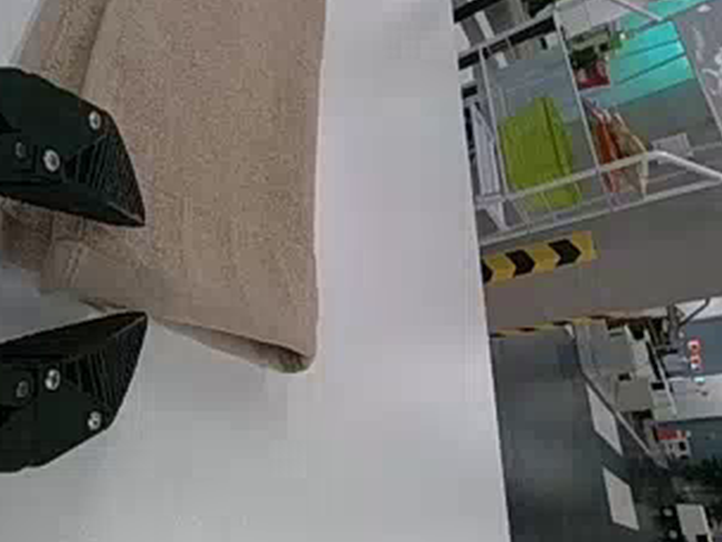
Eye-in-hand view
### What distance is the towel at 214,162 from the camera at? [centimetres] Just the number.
26.4

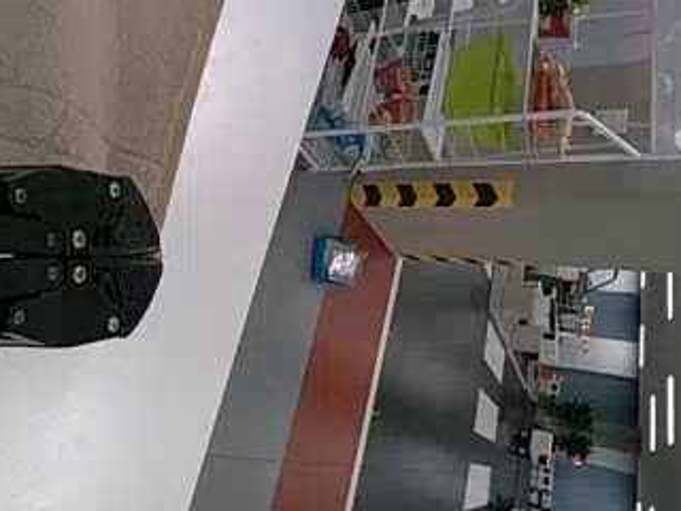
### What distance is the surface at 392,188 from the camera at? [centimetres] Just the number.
235.6

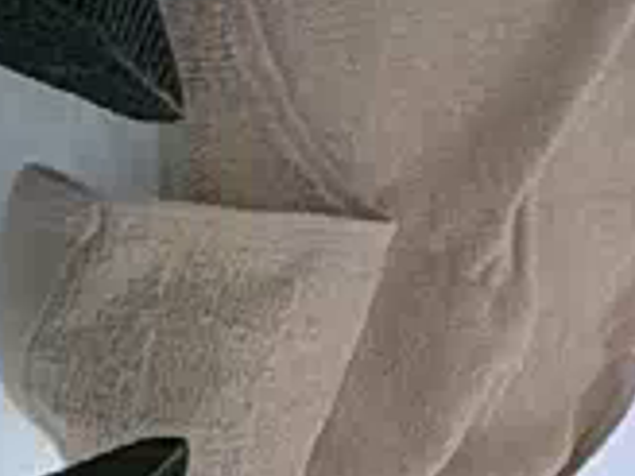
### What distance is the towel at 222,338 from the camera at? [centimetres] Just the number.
21.9

